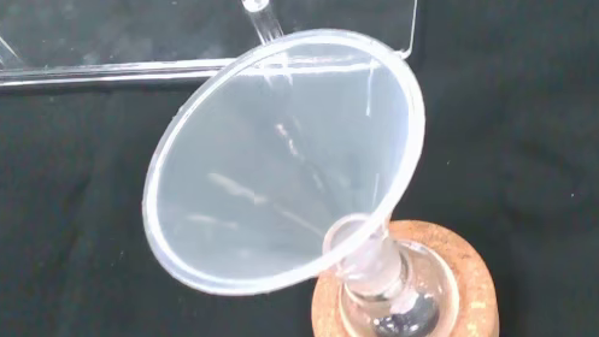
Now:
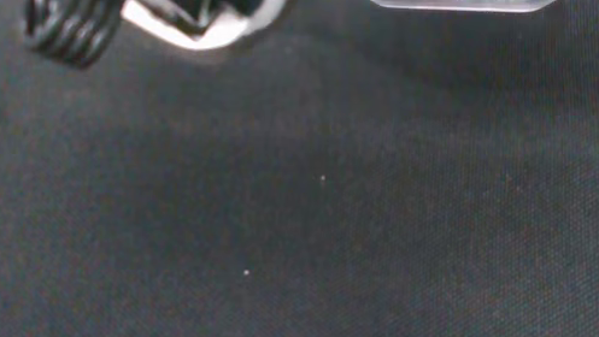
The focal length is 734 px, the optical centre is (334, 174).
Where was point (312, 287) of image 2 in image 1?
out of view
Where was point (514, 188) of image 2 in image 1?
out of view
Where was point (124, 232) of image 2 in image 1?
out of view
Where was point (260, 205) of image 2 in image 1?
out of view
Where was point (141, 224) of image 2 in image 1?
out of view
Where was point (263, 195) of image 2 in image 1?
out of view
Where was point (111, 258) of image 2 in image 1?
out of view
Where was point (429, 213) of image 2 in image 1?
out of view
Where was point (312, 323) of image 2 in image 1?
out of view
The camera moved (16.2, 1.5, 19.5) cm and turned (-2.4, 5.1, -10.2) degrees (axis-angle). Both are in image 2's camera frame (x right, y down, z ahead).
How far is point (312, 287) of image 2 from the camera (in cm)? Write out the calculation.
Same point in image 1: out of view, so can't triangulate
Depth by eye: about 14.4 cm
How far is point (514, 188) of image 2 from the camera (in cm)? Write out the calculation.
Same point in image 1: out of view, so can't triangulate
Depth by eye: about 15.2 cm
